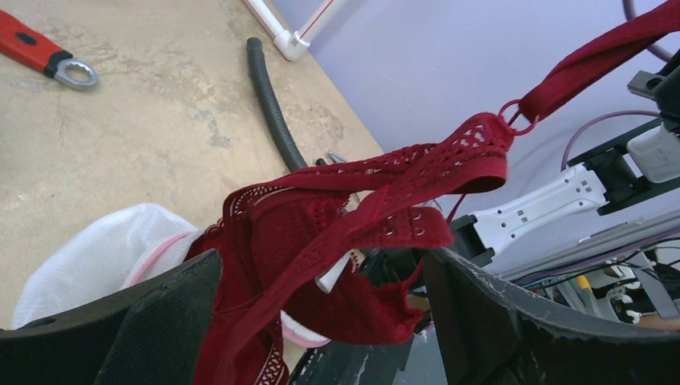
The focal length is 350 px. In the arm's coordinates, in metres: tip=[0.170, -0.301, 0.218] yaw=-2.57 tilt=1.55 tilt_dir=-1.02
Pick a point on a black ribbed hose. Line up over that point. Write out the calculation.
Black ribbed hose: pixel (284, 140)
Where the gripper would land: (327, 254)
Error right in the picture ~ 0.067 m (as if seen from straight overhead; perspective puts the point's pixel left of the landing spot)
Error up in the picture ~ 0.291 m
Picture right, in the arm's axes = (cos(yaw), sin(yaw)) = (cos(-2.57), sin(-2.57)) = (-0.841, -0.541)
Picture up, in the arm's axes = (-sin(yaw), cos(yaw)) = (0.541, -0.841)
Move = error right * picture right + error up * picture up = 0.067 * (-0.841, -0.541) + 0.291 * (0.541, -0.841) = (0.101, -0.281) m
New position = tip + move = (0.170, -0.301) + (0.101, -0.281) = (0.271, -0.582) m
Distance to move = sqrt(0.101**2 + (-0.281)**2) = 0.299 m
Lined up already (within 0.02 m)? 0.299 >= 0.02, so no
